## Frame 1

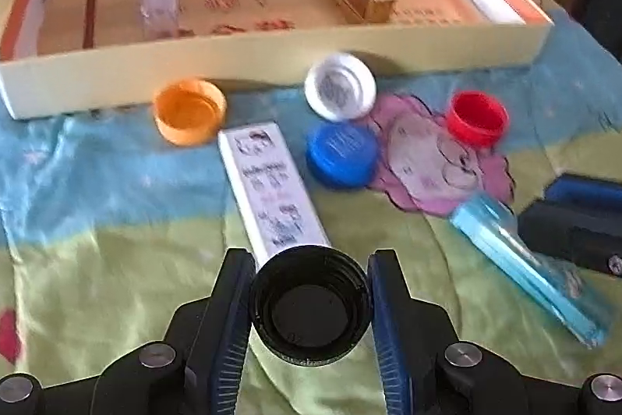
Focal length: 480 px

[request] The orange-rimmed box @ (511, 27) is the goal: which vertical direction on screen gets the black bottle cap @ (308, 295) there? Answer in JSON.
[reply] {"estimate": "up"}
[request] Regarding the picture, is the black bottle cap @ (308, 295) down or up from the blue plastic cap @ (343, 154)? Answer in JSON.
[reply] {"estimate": "down"}
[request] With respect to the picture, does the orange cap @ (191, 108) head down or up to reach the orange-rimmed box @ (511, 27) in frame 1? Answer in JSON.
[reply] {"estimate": "up"}
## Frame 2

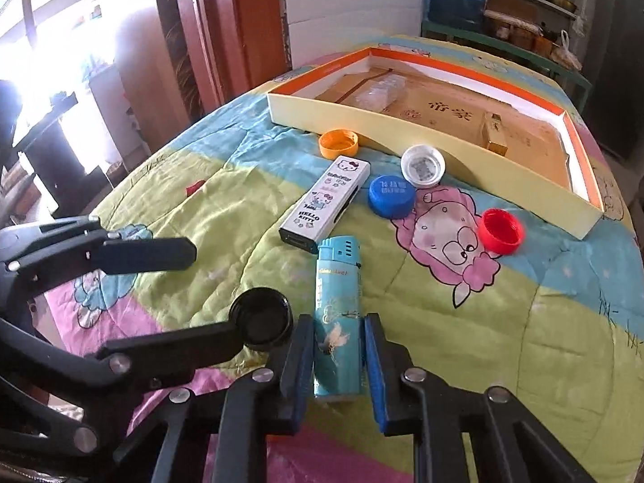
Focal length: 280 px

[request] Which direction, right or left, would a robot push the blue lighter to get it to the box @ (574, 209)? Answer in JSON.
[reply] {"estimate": "right"}
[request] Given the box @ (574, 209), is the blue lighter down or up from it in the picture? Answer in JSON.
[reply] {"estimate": "down"}
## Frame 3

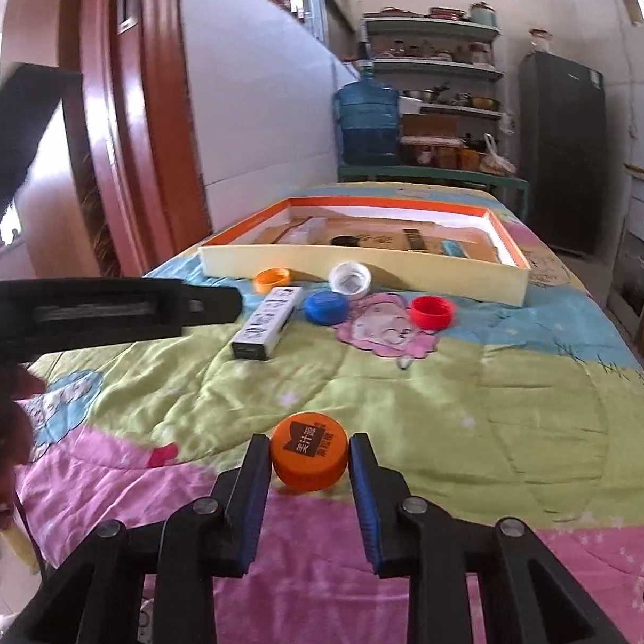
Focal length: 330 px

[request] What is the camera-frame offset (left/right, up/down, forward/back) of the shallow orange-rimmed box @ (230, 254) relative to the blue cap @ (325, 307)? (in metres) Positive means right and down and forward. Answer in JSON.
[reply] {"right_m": -0.085, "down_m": -0.062, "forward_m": 0.068}
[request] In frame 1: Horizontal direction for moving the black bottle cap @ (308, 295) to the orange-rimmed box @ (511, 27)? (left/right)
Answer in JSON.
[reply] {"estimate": "right"}
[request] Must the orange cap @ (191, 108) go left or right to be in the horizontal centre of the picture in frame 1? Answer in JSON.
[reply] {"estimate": "right"}
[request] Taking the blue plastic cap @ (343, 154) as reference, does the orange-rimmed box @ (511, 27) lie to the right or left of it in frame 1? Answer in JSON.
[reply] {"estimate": "right"}
